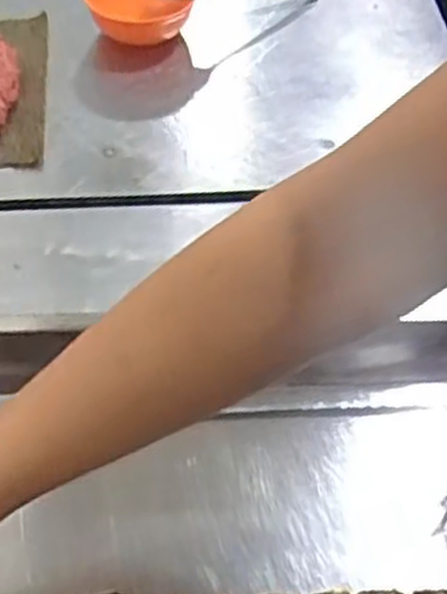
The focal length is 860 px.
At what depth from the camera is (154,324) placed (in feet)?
1.150

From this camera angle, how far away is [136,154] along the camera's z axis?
68.5cm

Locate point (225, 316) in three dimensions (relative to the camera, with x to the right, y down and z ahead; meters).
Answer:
(0.001, 0.007, 0.345)

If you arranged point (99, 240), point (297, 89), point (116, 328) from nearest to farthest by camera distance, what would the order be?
point (116, 328) < point (99, 240) < point (297, 89)

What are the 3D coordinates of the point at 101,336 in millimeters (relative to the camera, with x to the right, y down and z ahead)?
(-52, 16, 363)

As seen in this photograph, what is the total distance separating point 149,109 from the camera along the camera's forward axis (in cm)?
72.1

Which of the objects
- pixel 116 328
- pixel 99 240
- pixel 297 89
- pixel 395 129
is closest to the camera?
pixel 395 129

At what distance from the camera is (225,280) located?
341 mm

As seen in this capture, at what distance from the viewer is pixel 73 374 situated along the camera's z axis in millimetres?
363

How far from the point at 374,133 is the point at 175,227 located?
0.326m

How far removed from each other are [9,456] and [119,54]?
1.609 feet

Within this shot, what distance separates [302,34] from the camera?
78.9cm

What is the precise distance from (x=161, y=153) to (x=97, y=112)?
7.5 centimetres

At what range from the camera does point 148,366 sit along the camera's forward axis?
356mm

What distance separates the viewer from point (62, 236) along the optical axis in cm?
63.5

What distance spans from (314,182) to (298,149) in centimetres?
36.0

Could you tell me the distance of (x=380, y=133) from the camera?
1.070 feet

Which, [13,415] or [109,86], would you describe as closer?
[13,415]

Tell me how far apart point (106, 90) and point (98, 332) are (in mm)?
422

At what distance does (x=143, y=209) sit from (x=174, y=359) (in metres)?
0.314

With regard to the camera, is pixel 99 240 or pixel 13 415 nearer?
pixel 13 415

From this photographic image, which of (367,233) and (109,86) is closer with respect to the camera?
(367,233)

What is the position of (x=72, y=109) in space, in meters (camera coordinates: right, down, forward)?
(-0.128, -0.160, 0.713)
